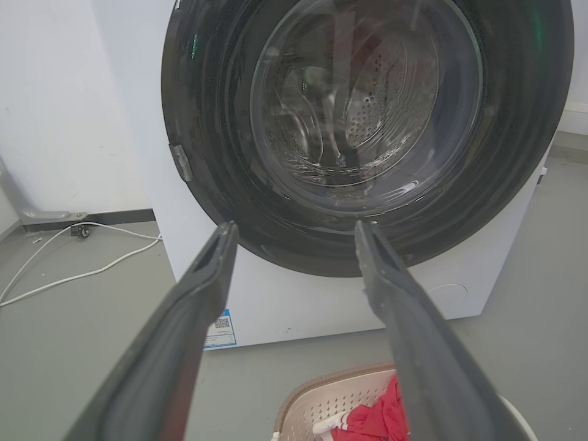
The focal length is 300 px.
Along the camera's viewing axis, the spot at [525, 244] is 879 millimeters out.
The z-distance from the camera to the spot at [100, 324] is 768 millimeters.
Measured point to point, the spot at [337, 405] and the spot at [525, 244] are 788 millimeters apart.
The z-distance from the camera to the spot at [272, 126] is 415 millimeters.
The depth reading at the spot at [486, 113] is 387 millimeters.
